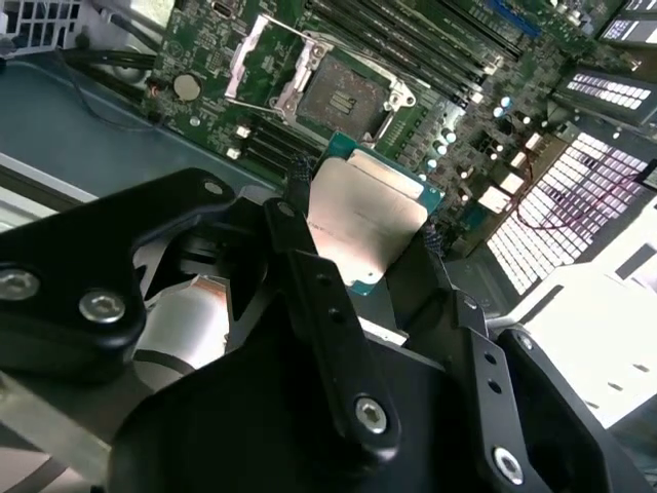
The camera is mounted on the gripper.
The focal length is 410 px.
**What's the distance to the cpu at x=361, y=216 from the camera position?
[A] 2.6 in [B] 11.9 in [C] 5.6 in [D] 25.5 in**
C

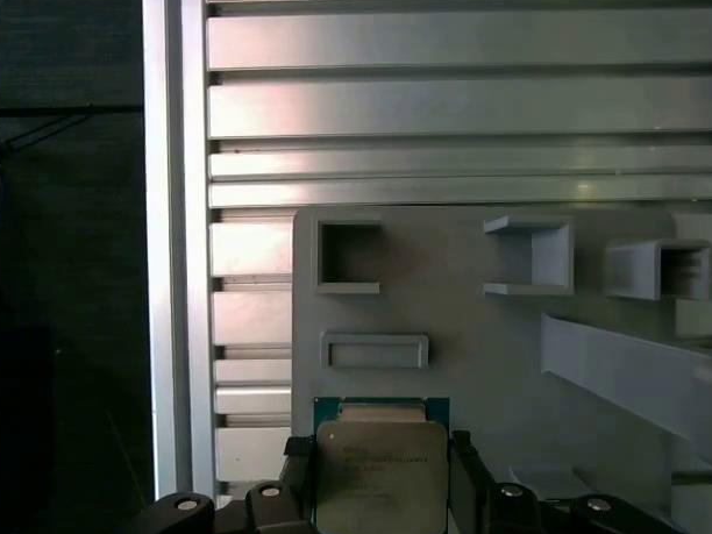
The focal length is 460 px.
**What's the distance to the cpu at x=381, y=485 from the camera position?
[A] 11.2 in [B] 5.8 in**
B

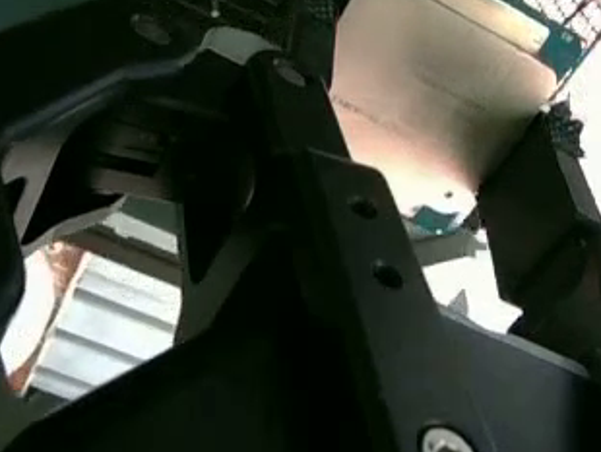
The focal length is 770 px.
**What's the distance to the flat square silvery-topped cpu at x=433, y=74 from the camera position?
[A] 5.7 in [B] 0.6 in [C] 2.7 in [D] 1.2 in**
A

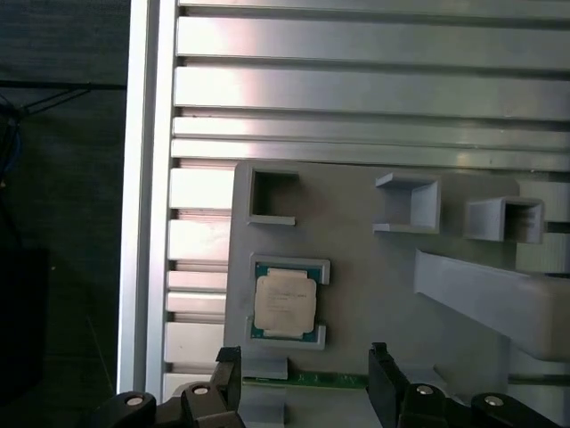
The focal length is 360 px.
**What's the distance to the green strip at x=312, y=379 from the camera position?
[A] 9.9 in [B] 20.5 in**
A

